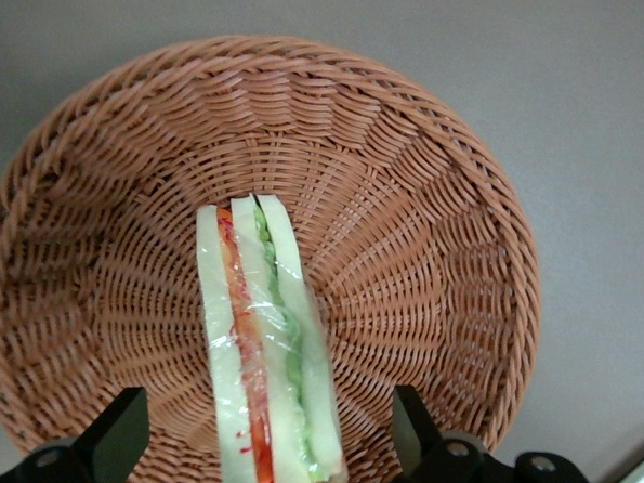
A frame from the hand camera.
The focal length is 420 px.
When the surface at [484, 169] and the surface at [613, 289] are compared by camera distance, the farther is the surface at [613, 289].
